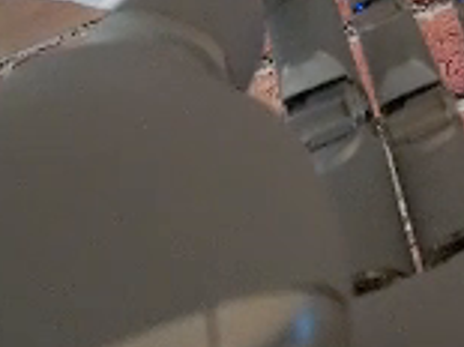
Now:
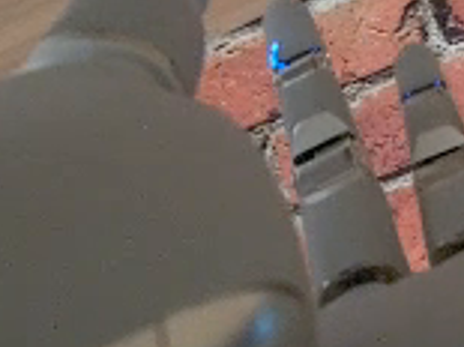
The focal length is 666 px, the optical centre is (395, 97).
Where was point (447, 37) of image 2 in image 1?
out of view
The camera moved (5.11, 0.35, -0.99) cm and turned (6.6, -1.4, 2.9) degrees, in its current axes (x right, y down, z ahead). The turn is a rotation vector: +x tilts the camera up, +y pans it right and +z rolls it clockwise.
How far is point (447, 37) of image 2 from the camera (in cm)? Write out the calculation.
In image 1: out of view, so can't triangulate
Depth ≈ 48.2 cm
